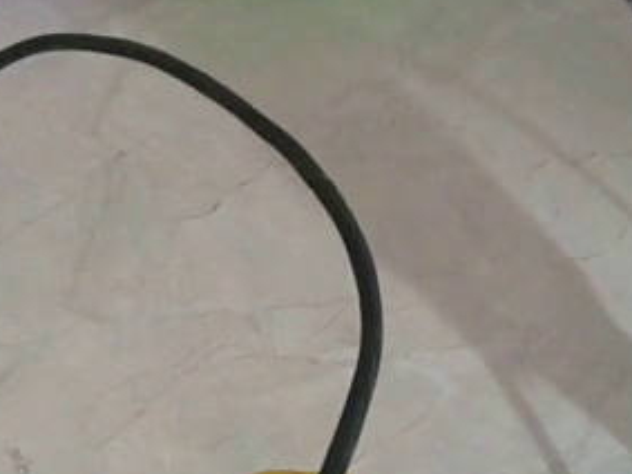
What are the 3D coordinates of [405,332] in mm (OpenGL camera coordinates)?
(47, -49, -466)

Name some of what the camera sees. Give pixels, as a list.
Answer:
- black cable (367,320)

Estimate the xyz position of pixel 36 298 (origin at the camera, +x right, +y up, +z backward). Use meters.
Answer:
(-0.123, -0.027, -0.385)

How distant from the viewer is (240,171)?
46.5 cm

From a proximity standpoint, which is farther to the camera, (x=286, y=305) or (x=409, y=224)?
(x=409, y=224)

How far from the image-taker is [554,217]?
1.831 ft

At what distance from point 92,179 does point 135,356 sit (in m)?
0.091

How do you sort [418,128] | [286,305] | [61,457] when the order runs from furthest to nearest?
1. [418,128]
2. [286,305]
3. [61,457]

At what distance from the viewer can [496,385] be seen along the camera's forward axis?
47.6 cm

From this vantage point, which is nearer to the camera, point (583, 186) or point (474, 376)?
point (474, 376)

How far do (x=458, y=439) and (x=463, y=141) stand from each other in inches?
7.57

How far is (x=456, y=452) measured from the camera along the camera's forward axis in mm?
446

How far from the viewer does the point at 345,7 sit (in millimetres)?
561

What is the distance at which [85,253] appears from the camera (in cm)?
40.5

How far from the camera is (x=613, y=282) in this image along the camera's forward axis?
55.6 cm

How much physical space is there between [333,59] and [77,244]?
0.694ft

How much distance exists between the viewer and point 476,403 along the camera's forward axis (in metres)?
0.465

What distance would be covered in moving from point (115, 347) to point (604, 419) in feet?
0.911
